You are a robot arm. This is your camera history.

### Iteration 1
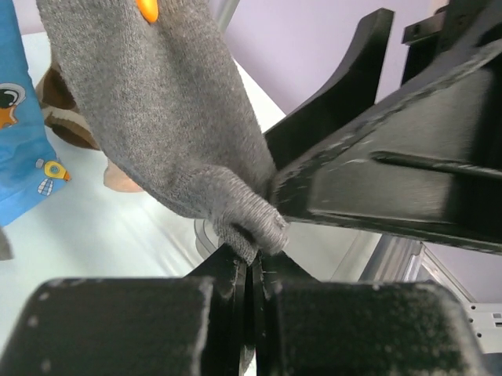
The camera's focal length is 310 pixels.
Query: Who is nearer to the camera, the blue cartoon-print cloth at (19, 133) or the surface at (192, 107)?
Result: The surface at (192, 107) is closest.
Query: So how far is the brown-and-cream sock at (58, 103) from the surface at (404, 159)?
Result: Looks like 366 millimetres.
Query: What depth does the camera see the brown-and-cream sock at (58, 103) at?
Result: 337 millimetres.

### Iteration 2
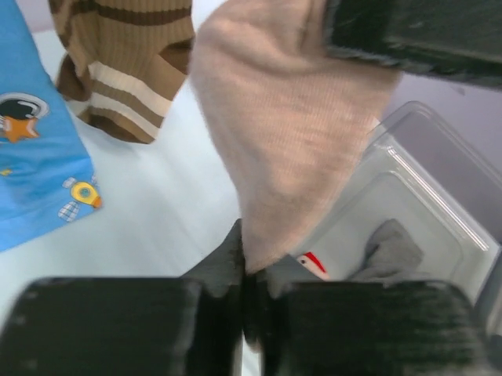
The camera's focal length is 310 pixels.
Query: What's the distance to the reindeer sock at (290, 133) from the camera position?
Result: Maybe 79 millimetres.
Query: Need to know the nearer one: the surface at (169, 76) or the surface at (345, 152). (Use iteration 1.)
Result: The surface at (345, 152) sits closer.
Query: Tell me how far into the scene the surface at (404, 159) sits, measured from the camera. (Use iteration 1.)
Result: Roughly 102 millimetres.
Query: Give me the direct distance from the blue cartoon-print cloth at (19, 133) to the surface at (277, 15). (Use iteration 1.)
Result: Close to 550 millimetres.
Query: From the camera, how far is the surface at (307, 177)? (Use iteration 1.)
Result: The depth is 105 millimetres.
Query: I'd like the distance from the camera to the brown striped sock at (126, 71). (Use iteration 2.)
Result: Around 278 millimetres.
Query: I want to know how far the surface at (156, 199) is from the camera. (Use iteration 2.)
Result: Roughly 377 millimetres.
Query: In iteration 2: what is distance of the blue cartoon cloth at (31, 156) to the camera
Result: It's roughly 291 millimetres from the lens.
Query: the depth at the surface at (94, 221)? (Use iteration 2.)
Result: Maybe 343 millimetres.
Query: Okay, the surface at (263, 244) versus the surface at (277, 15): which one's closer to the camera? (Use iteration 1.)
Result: The nearer one is the surface at (263, 244).
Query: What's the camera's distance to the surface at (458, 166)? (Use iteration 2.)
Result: Somewhere near 490 millimetres.
